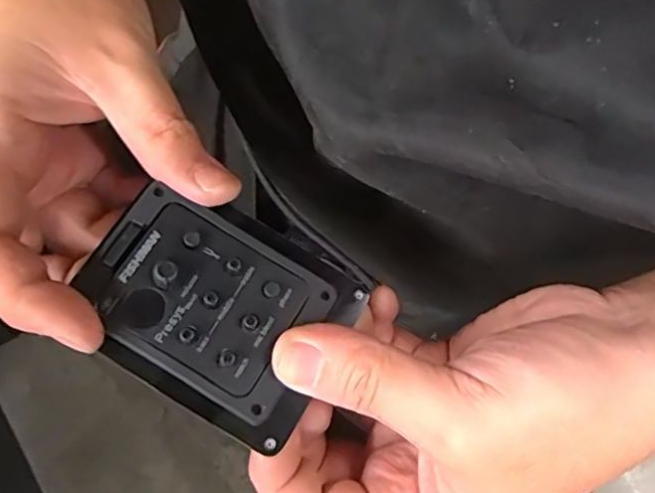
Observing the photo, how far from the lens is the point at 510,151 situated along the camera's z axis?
0.20 metres

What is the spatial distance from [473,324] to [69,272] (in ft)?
0.53

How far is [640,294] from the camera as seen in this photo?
21.5 centimetres

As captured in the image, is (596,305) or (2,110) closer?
(2,110)

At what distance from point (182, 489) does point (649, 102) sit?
985mm

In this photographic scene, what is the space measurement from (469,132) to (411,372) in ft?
0.28

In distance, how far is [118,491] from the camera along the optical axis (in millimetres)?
978

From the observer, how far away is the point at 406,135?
20.4 centimetres

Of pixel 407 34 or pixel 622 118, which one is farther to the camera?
pixel 407 34

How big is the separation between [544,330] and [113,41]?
0.592ft

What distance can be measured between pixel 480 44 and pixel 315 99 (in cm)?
6.5

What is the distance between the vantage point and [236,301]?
8.10 inches

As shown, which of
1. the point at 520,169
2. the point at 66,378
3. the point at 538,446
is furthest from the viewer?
the point at 66,378

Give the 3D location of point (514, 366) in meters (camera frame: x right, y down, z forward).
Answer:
(0.058, 0.037, 0.177)

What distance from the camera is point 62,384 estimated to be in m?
1.00

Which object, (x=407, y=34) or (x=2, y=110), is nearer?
(x=2, y=110)

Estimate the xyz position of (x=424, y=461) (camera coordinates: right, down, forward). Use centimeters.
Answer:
(3.3, 7.4, 19.9)

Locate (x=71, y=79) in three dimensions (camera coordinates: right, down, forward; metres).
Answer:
(-0.088, -0.058, 0.203)

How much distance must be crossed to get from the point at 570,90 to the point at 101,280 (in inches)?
6.94

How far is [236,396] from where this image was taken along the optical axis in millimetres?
197

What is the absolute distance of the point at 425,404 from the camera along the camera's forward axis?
18.0 cm

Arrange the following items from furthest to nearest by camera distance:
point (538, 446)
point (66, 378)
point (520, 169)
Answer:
point (66, 378) → point (520, 169) → point (538, 446)

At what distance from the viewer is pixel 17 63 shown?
19.1 centimetres
